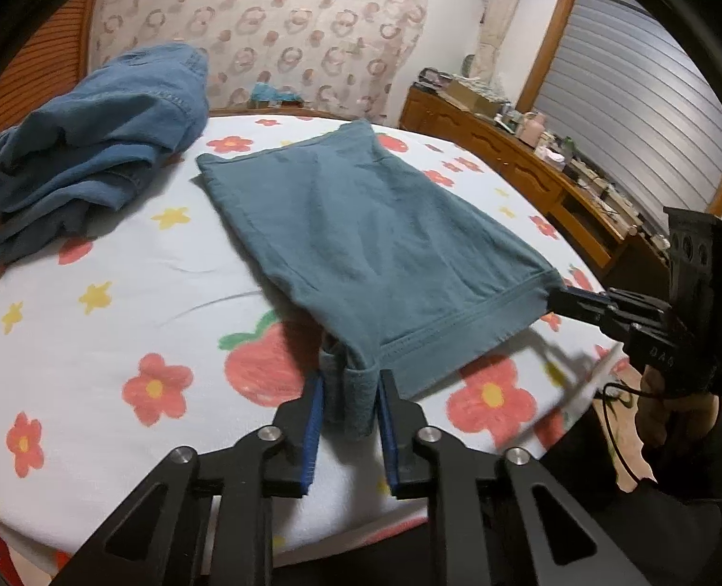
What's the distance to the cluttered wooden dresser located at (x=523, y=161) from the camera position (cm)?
126.4cm.
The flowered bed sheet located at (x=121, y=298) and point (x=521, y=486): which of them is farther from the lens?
The flowered bed sheet located at (x=121, y=298).
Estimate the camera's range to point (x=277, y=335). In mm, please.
147mm.
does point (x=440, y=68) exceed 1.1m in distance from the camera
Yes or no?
Yes.
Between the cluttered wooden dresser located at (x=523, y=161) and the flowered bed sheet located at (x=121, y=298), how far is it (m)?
1.666m.
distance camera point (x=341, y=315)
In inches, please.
5.1in.
